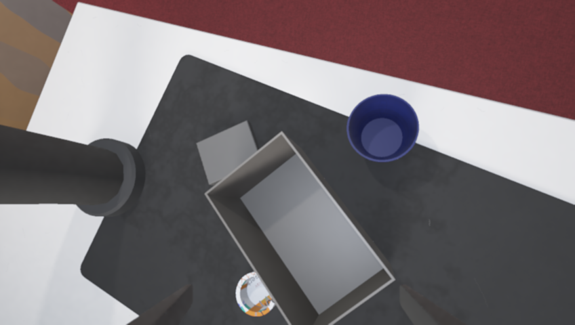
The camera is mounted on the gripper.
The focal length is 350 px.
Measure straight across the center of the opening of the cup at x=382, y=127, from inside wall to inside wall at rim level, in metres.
0.057

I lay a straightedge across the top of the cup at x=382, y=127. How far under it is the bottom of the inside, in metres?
0.041

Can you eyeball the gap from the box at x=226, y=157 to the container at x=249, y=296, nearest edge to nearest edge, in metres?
0.099

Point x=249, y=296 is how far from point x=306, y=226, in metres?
0.090

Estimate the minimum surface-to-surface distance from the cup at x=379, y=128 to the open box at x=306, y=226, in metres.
0.038

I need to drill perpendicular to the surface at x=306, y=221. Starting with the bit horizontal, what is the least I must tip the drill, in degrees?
90

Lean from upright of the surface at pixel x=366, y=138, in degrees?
90

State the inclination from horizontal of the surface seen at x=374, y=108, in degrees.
76

